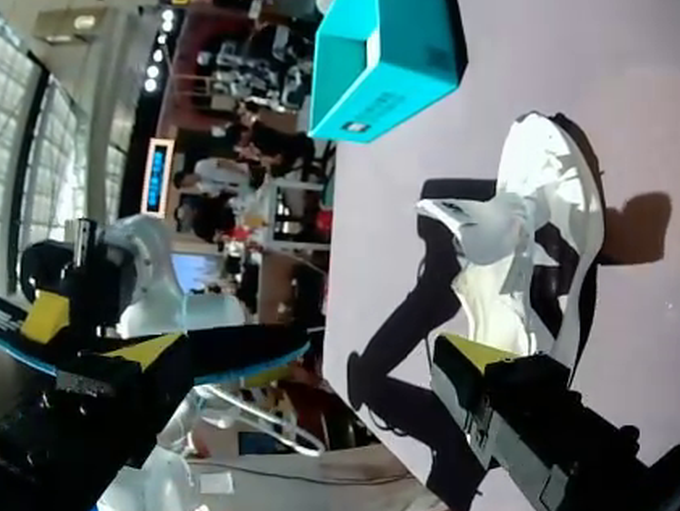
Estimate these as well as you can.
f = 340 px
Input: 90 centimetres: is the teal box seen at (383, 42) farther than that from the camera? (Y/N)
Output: N
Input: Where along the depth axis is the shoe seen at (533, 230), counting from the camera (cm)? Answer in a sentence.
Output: The distance from the camera to the shoe seen at (533, 230) is 25.1 centimetres.
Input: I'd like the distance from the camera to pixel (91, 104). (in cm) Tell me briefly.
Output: Pixel (91, 104) is at a depth of 441.0 centimetres.
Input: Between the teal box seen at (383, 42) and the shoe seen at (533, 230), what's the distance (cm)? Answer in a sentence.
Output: As the crow flies, the teal box seen at (383, 42) to the shoe seen at (533, 230) is 32.9 centimetres.
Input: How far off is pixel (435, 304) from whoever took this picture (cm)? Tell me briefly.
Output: The range from the camera to pixel (435, 304) is 51.6 centimetres.
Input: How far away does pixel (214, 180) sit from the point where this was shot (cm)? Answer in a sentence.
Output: The estimated depth of pixel (214, 180) from the camera is 311.7 centimetres.
